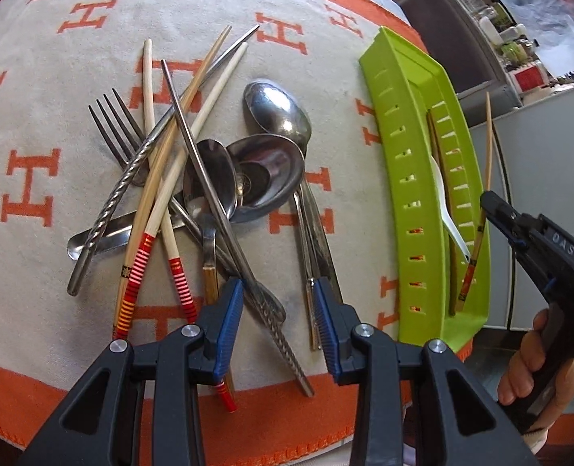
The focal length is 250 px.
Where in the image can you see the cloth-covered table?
[43,123]

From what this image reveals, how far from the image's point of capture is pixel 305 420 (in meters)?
0.144

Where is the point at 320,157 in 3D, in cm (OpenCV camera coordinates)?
(2.4, -5.2, 16.5)

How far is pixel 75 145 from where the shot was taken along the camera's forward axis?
9.6 centimetres

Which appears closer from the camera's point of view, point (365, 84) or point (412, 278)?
point (412, 278)

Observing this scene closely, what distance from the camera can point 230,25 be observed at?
142 mm

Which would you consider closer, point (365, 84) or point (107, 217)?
point (107, 217)

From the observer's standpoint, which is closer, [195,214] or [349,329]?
[349,329]

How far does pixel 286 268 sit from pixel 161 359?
0.095 meters

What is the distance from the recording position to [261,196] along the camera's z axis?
0.394 feet

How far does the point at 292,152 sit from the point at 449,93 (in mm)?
244

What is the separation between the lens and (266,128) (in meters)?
0.139

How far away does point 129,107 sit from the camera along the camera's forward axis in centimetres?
11.1

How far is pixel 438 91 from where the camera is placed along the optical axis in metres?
0.221

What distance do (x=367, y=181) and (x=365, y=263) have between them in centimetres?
6.3

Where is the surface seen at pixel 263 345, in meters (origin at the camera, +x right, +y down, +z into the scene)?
(-0.014, 0.067, 0.137)

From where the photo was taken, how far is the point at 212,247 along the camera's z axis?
11.8 cm

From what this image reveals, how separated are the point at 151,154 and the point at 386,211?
172 millimetres
